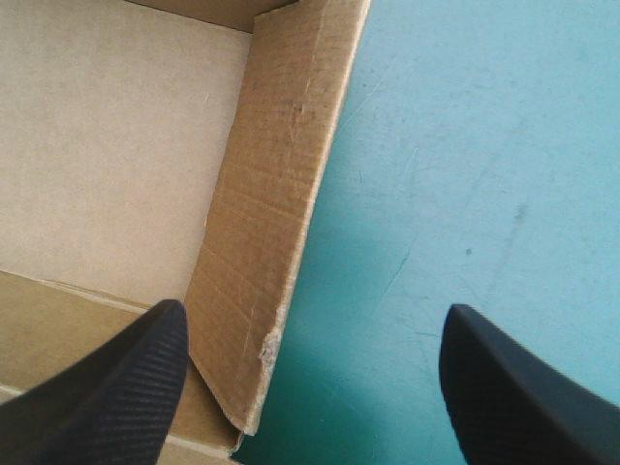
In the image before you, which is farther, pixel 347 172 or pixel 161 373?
pixel 347 172

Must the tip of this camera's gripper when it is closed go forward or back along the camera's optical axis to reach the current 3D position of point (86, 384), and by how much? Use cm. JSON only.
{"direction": "back", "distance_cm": 4.2}

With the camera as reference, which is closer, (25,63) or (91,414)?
(91,414)

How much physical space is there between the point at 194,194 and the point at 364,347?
0.449 ft

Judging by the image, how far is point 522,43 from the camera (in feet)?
0.918

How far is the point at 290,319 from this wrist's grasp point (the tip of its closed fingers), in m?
0.169

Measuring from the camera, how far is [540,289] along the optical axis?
11.13 inches

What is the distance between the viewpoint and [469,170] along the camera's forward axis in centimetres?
28.3

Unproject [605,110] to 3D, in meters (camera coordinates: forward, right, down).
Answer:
(0.280, 0.172, -0.057)

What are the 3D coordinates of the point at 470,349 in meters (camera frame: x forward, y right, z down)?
(0.102, 0.034, 0.030)

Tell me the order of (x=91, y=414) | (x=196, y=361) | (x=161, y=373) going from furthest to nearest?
1. (x=196, y=361)
2. (x=161, y=373)
3. (x=91, y=414)

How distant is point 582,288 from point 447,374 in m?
0.208

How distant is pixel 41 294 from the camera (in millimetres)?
271

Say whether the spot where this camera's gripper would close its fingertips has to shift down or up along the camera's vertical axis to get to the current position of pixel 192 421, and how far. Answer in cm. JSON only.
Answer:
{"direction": "down", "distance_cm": 4.7}

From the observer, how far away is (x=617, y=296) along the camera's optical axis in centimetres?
28.1

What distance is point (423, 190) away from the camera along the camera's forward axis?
0.284m

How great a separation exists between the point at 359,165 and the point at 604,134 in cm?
14.2

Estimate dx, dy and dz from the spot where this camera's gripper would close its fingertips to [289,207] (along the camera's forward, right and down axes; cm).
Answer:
(6.4, -0.9, -3.3)

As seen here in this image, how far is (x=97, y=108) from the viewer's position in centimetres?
28.7

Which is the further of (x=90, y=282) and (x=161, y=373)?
(x=90, y=282)

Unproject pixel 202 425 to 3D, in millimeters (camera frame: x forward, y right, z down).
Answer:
(179, -39, 80)

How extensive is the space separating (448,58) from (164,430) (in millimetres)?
249

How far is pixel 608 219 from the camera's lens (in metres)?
0.281

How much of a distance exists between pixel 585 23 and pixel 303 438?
294 millimetres

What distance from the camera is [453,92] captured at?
0.282 m

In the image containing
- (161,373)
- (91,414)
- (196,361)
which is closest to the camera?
(91,414)

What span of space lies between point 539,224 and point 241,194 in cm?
17.5
